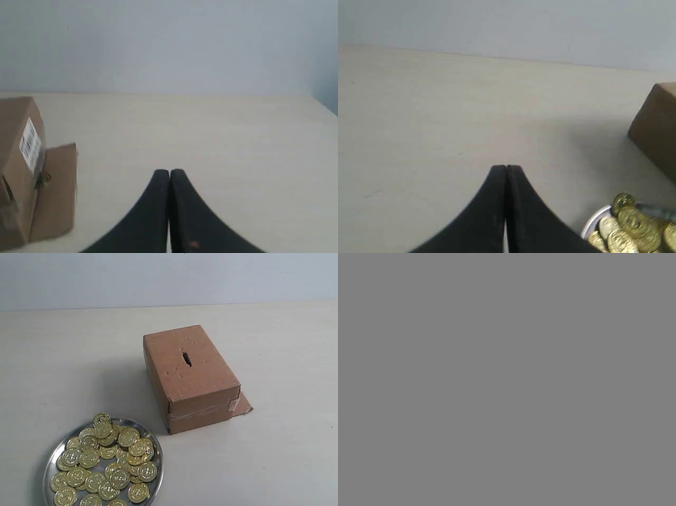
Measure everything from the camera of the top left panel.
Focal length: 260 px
The forward offset of the white barcode label at pixel column 30, row 143 from the gripper's fingertips along the tool axis is 217 mm.
The axial distance from the jaws to the box at pixel column 21, row 158 is 176 mm.
The lateral offset of the box at pixel column 21, row 158 from the gripper fingertips is 173 mm to the left.
